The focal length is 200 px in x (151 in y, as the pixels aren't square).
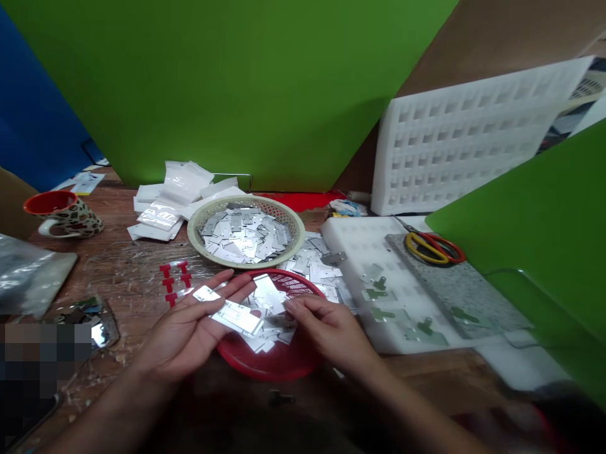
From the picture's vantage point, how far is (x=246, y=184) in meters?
0.554

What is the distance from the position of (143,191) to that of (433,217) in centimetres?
70.4

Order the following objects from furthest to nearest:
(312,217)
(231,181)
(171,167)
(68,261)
(312,217)
(231,181)
(171,167)
(68,261)

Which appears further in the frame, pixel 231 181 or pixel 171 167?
pixel 231 181

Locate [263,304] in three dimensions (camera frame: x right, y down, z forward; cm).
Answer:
(-7.1, 18.8, 35.7)

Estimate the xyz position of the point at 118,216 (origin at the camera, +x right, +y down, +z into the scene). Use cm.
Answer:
(-45.1, -3.5, 40.0)

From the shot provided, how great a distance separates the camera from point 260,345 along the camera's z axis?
319 mm

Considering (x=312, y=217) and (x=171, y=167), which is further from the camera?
(x=312, y=217)

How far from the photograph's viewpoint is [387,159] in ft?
1.650

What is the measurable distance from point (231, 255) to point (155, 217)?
0.221 m

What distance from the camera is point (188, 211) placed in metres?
0.427

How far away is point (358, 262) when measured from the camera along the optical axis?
0.438 meters

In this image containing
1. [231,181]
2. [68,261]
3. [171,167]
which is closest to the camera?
[68,261]

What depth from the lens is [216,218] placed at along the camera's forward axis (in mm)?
413

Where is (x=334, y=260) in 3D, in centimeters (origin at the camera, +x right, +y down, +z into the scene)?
(6.3, 9.4, 45.8)

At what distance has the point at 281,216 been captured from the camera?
1.546 feet

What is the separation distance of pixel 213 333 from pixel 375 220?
475 millimetres

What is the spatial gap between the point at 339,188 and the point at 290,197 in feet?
0.709

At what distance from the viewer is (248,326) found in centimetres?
23.3

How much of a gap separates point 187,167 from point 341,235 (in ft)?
1.401

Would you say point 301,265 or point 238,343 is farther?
point 301,265

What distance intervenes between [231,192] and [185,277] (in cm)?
29.3

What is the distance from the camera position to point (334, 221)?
512 millimetres
